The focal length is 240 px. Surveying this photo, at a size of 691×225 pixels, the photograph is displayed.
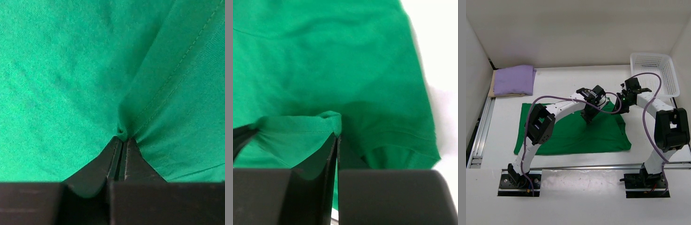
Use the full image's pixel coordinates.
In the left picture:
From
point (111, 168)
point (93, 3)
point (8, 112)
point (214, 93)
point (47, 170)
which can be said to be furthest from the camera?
point (47, 170)

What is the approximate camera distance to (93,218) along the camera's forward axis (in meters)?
0.050

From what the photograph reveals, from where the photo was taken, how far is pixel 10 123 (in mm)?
186

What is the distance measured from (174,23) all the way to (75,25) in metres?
0.056

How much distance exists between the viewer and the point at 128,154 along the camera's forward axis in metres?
0.109

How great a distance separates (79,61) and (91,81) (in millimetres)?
15

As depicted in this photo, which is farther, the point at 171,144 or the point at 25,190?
the point at 171,144

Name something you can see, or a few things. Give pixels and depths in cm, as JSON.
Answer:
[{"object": "green t-shirt", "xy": [62, 57], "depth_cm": 15.1}]

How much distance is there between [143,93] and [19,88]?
0.266 ft

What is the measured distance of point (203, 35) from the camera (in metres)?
0.136

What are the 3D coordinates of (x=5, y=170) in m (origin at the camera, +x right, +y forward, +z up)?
(-0.093, 0.217, -0.050)

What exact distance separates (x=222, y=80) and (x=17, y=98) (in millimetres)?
138

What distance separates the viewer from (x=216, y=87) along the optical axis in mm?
154

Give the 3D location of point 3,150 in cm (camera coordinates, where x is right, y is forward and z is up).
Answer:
(-8.8, 20.3, -3.1)

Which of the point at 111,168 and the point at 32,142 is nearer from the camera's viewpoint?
the point at 111,168

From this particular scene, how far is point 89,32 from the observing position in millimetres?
142

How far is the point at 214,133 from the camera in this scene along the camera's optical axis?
16.9 cm

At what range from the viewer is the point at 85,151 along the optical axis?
0.646ft
